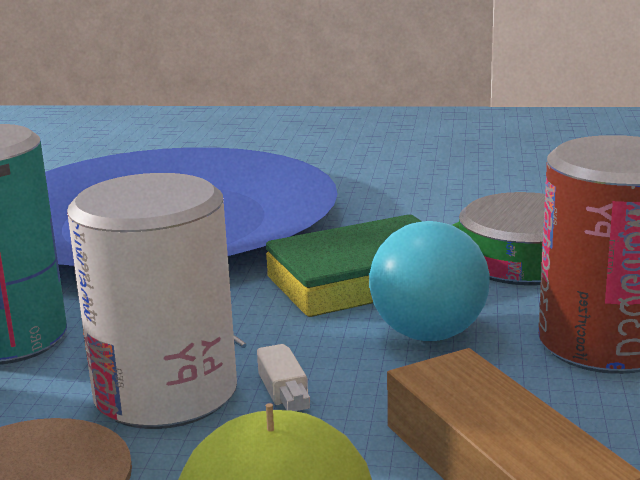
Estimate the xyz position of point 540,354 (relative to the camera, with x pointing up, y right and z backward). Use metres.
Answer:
(-0.062, 0.120, -0.554)

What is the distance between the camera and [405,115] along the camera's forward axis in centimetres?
102.6

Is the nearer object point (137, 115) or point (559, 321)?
point (559, 321)

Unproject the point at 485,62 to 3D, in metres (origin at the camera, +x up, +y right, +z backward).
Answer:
(0.514, 0.479, -2.944)

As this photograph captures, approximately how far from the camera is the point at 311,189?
77.3cm

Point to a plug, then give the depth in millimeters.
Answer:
[283, 377], 511 millimeters

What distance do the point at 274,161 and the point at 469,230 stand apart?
0.783ft

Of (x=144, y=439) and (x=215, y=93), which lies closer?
(x=144, y=439)

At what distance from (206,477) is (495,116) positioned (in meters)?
0.72

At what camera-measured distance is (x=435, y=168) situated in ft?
2.83

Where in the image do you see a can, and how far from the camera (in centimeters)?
(154,298), 46.7 centimeters

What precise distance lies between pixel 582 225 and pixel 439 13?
2.51 metres

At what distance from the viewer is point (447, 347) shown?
56.5 centimetres

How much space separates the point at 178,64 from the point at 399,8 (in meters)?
0.72

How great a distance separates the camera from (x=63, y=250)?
0.70 meters

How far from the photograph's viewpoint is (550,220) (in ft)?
1.73

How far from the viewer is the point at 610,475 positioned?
396 mm

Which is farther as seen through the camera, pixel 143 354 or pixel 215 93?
pixel 215 93

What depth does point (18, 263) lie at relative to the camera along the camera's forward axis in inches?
21.47
